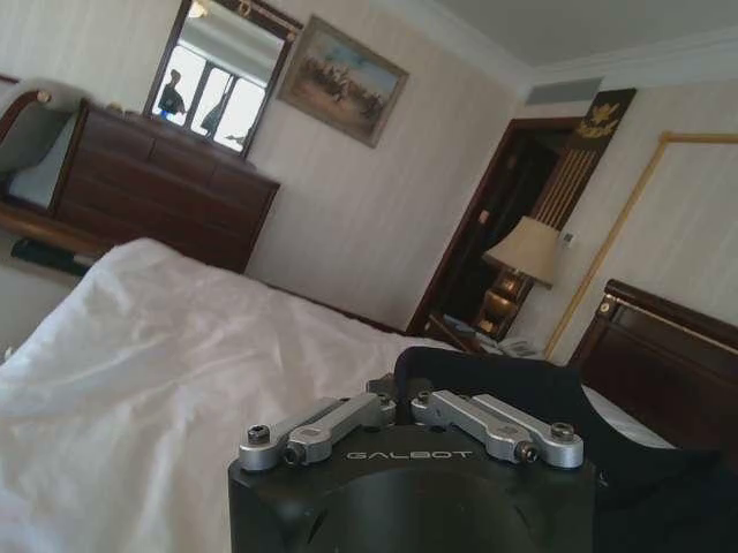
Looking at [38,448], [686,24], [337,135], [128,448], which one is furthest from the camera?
[337,135]

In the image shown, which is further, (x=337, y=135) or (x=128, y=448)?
(x=337, y=135)

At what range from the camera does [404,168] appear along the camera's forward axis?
352.6cm

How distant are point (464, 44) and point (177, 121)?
2121 mm

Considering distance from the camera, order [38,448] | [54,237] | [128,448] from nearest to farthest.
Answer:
[38,448], [128,448], [54,237]

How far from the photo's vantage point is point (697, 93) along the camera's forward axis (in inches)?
87.99

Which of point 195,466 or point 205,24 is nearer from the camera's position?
point 195,466

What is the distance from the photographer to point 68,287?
1.30m

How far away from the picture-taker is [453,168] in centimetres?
364.6

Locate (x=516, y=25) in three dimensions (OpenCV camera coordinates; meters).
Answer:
(0.966, -1.706, 3.004)

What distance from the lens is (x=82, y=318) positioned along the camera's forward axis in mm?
829

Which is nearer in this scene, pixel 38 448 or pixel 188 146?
pixel 38 448

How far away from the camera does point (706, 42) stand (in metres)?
2.27

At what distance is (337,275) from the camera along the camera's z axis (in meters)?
3.64

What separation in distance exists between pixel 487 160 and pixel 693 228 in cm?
191.9

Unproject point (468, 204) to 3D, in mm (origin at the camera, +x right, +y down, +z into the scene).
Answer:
(811, -644, 3765)

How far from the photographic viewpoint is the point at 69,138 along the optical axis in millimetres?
2598

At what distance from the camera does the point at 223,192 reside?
108.82 inches

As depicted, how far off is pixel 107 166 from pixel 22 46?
89.0 centimetres

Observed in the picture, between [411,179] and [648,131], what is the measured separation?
1641 mm

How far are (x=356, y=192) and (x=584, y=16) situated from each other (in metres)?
1.80

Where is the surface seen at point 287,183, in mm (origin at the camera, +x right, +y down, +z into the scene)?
(-601, -715, 3303)

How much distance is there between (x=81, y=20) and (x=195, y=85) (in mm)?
683
